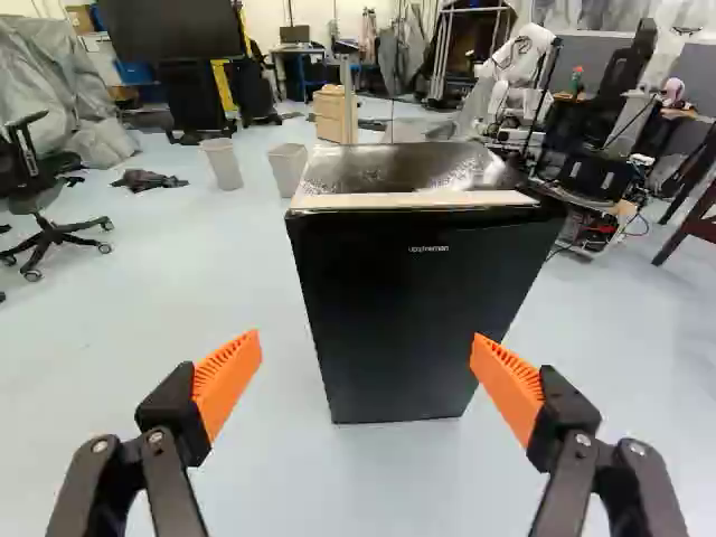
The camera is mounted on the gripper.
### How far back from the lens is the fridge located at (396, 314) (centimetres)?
57.7 cm

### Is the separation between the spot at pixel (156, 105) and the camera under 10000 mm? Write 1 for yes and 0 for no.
1

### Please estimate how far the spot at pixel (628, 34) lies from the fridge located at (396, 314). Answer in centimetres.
361.2 cm

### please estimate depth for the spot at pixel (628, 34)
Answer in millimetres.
2239 mm

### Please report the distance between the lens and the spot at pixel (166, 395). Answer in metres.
0.110 m

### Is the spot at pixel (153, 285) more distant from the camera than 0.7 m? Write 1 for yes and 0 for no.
1

